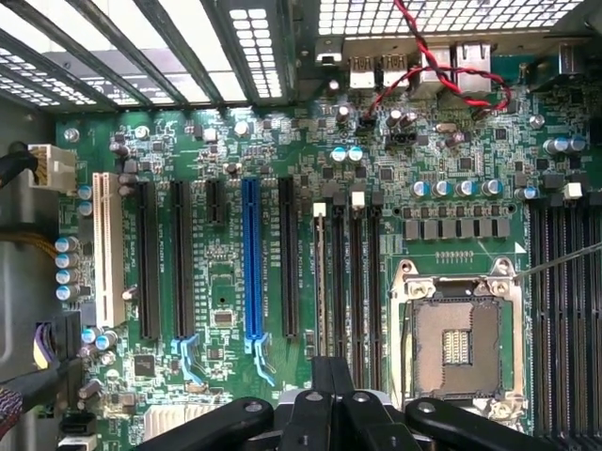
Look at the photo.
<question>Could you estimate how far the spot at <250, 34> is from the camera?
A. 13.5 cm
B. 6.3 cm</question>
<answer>A</answer>
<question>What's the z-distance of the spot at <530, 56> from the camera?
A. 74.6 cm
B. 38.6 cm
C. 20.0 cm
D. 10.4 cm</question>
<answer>C</answer>
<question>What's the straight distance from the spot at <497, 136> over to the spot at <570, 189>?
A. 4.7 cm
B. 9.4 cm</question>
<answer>A</answer>
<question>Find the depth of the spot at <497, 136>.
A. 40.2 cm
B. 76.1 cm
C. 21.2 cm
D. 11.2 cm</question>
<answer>C</answer>
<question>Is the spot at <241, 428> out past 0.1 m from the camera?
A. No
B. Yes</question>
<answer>A</answer>
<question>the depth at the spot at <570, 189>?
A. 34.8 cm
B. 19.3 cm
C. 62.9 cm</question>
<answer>B</answer>
